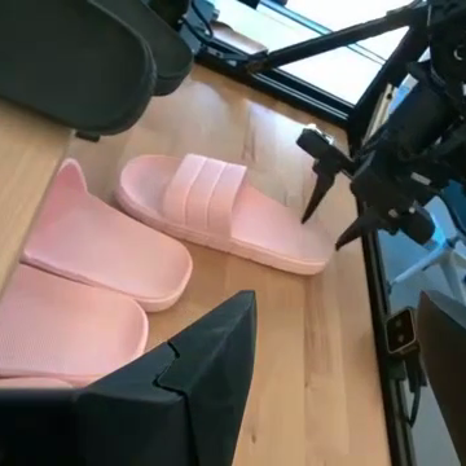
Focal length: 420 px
Query: Which is at a greater distance from the camera, the neighbour slide located at 67,330 or the pink slide located at 188,194?
Result: the pink slide
Query: How wide is the pink slide located at 188,194, so I know how far to open the claw (centimetres)?
Result: 9.3 cm
Query: Can u tell how long the pink slide located at 188,194 is
I need it in centimetres.
Result: 26.1 cm
